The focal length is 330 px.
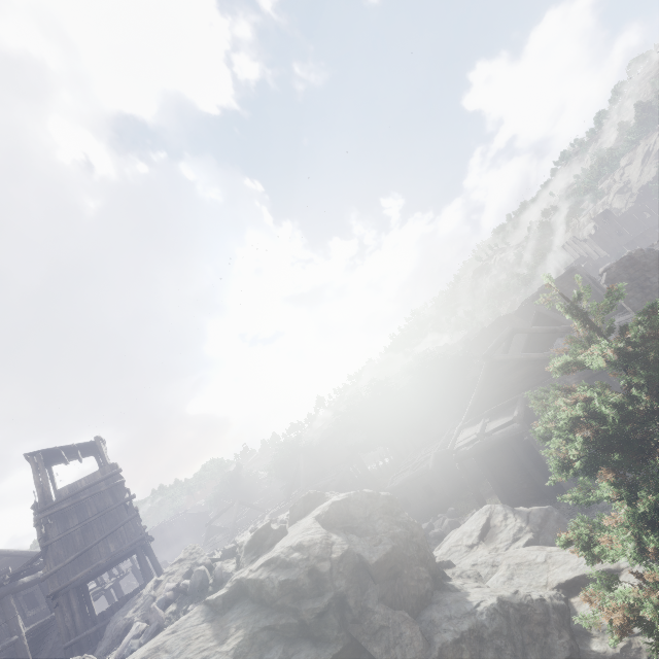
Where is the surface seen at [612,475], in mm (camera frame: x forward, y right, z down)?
(4008, 3438, 1772)

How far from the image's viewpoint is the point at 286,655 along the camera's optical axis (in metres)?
7.06

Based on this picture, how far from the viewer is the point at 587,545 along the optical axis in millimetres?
4805

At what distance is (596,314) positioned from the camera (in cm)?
489

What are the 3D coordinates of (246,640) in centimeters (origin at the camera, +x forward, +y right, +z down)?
(729, -183, 689)

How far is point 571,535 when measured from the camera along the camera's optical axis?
4934 millimetres

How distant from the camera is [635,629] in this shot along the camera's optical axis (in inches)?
287

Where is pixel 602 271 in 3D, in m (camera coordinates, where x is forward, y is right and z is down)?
(17.11, 14.20, -3.02)

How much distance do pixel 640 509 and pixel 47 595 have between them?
19748 millimetres

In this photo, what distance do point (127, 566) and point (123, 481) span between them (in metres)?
57.5

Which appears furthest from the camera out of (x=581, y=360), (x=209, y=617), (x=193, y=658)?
(x=209, y=617)

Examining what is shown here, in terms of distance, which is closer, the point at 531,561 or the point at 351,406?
the point at 531,561

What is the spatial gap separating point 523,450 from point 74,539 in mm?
22362

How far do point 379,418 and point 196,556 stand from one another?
29292mm

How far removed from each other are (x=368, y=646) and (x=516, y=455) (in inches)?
575

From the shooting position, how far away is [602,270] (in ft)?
56.2

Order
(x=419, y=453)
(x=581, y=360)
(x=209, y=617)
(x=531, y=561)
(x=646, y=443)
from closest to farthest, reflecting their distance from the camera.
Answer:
(x=646, y=443)
(x=581, y=360)
(x=209, y=617)
(x=531, y=561)
(x=419, y=453)

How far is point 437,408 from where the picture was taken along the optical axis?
39875mm

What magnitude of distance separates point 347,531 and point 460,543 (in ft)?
25.7

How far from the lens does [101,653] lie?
11.6m

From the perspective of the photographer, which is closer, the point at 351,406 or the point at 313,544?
the point at 313,544

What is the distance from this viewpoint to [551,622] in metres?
7.92
